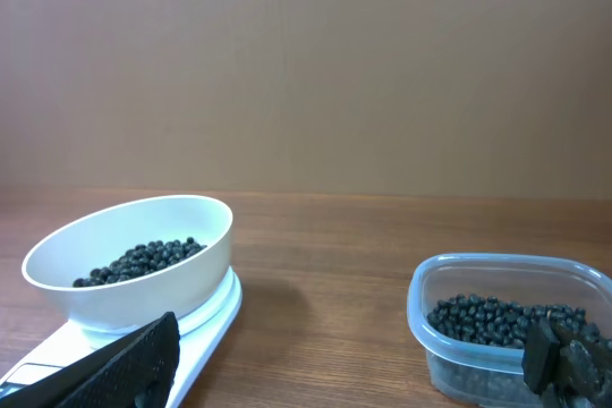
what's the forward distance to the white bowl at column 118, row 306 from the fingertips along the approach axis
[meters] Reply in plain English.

Looking down the gripper's axis, the fingertips are behind the white bowl at column 118, row 306 by 0.143 meters.

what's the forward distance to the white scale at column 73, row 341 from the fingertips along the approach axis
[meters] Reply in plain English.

Looking down the gripper's axis, the fingertips are behind the white scale at column 73, row 341 by 0.169 meters.

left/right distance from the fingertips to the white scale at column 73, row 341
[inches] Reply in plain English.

The off-center distance of the white scale at column 73, row 341 from the gripper centerline is 10.0 inches to the left.

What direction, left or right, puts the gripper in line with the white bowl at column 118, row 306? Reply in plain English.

The white bowl at column 118, row 306 lies to the gripper's left.

